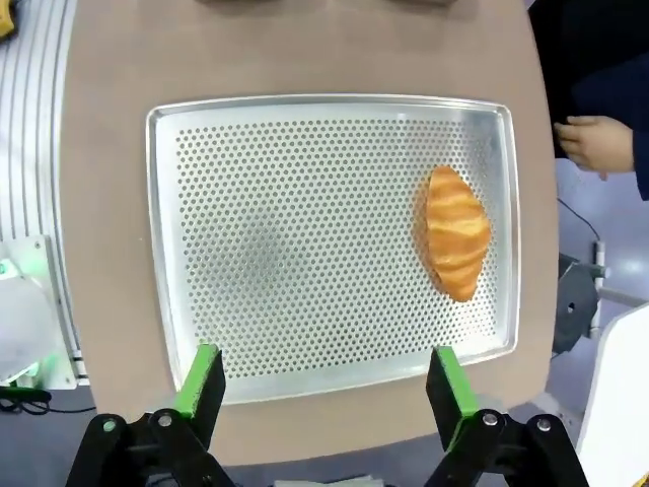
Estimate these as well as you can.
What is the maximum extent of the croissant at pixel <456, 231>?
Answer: 13.7 cm
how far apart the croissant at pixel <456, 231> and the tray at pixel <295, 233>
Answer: 16.0 cm
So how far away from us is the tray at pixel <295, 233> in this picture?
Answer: 36.3 cm
